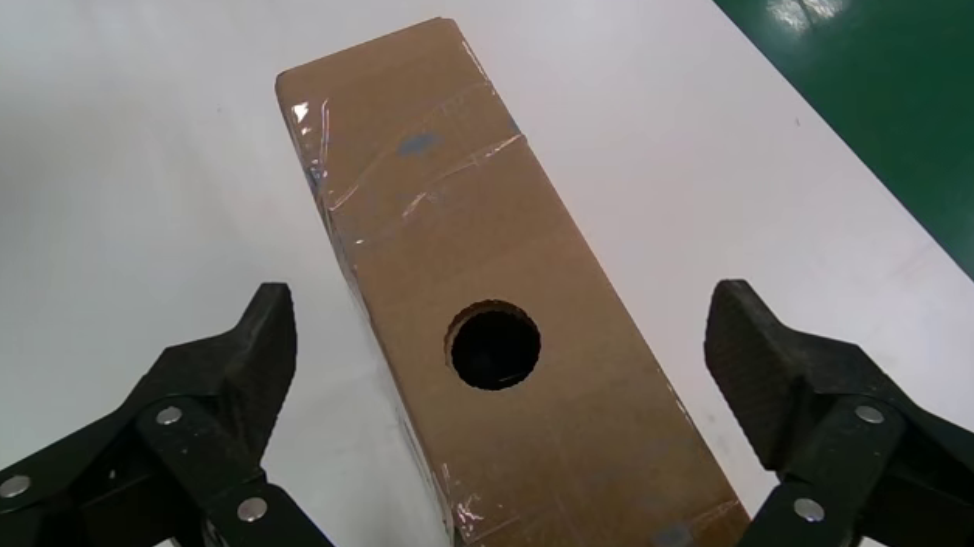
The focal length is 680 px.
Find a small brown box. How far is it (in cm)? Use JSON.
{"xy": [579, 481], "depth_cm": 12.9}
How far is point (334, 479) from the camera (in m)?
0.37
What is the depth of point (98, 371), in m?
0.40
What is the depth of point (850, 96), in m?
1.20
